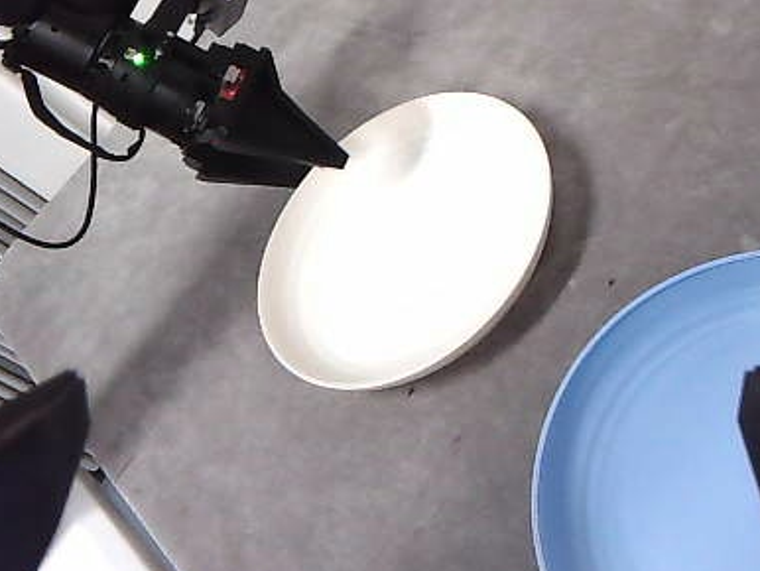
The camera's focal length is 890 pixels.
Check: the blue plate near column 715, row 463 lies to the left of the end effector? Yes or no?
No.
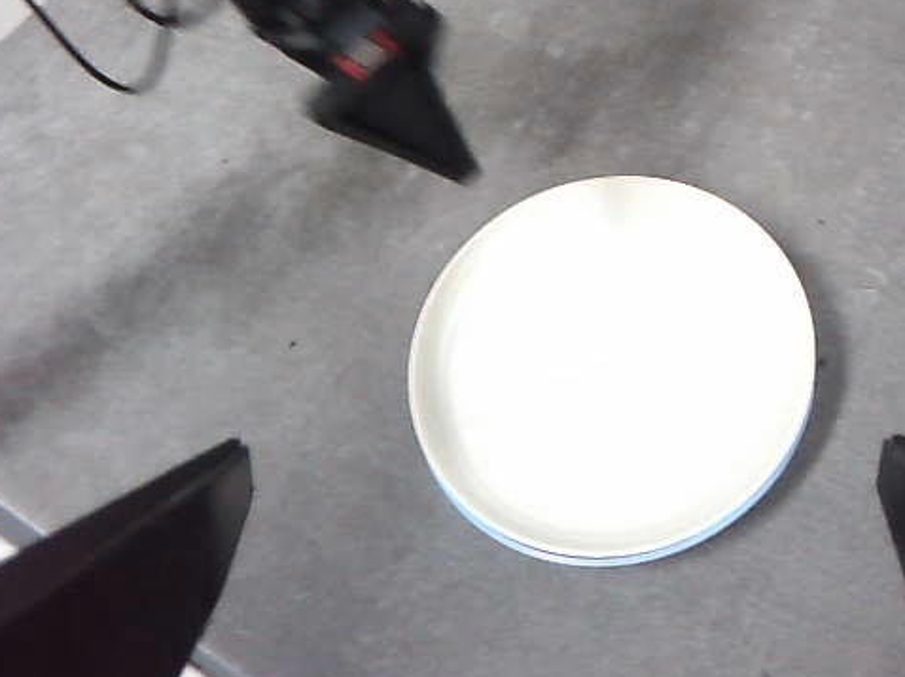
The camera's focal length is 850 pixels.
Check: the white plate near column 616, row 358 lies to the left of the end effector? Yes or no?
No.
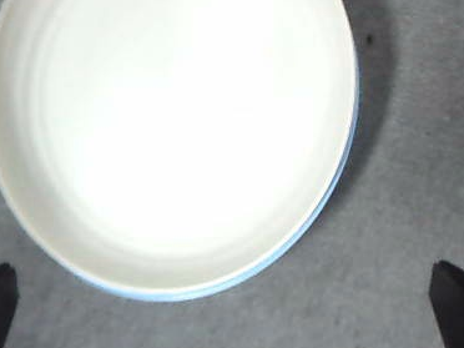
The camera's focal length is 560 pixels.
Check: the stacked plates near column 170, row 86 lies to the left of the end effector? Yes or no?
Yes.
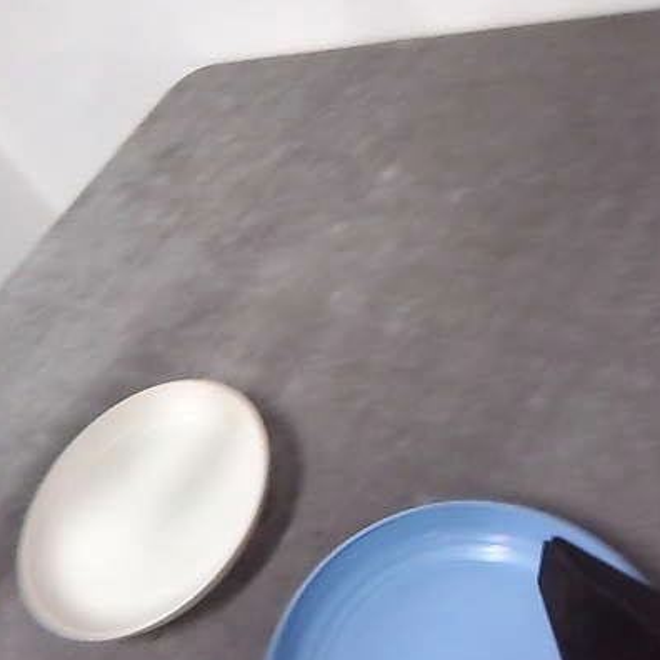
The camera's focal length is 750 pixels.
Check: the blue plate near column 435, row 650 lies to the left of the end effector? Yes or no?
No.
